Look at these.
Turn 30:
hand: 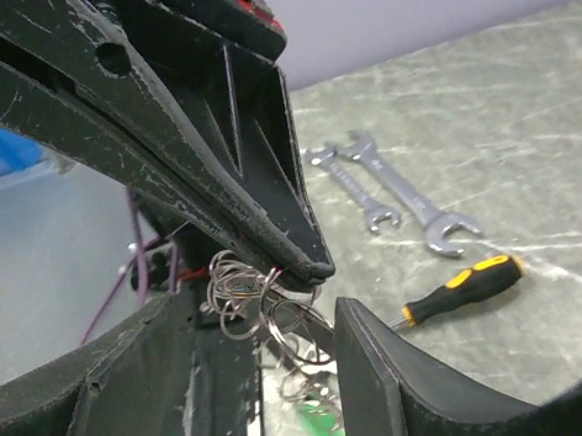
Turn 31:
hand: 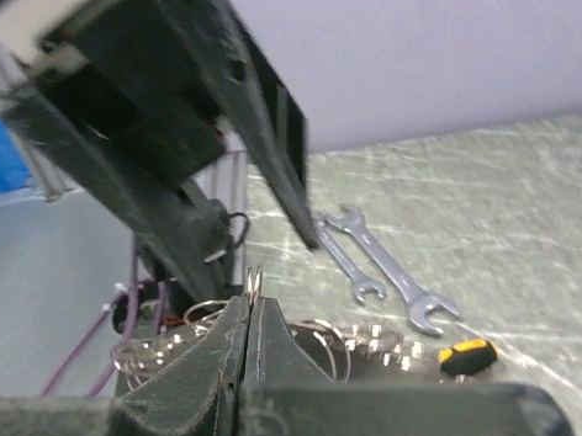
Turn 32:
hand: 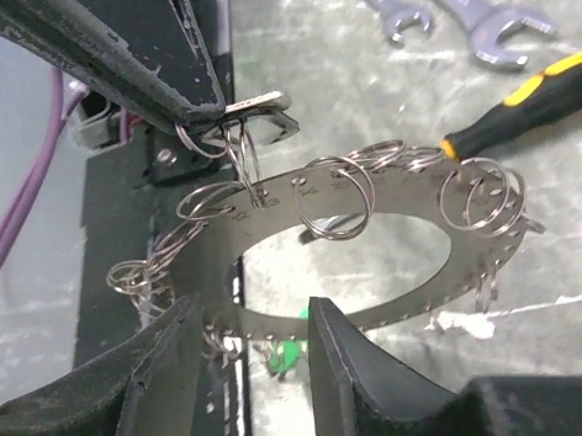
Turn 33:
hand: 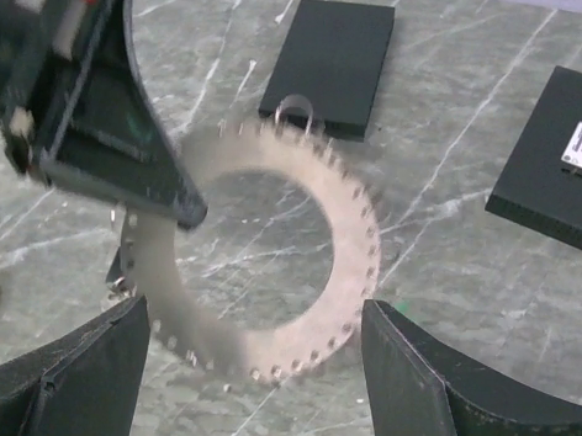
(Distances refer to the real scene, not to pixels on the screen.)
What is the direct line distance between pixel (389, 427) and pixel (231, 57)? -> approximately 51.8 centimetres
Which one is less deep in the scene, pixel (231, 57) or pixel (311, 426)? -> pixel (311, 426)
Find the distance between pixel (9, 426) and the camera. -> approximately 6.9 centimetres
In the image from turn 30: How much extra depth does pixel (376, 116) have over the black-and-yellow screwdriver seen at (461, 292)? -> approximately 22.4 centimetres
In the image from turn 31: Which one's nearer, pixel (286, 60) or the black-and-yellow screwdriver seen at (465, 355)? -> the black-and-yellow screwdriver seen at (465, 355)
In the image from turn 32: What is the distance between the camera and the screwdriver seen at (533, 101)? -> approximately 29.9 centimetres
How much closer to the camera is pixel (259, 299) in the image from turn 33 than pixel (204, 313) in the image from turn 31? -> 13.8 centimetres
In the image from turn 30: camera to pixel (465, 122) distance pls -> approximately 60.5 centimetres
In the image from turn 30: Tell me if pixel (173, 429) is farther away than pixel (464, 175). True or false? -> false
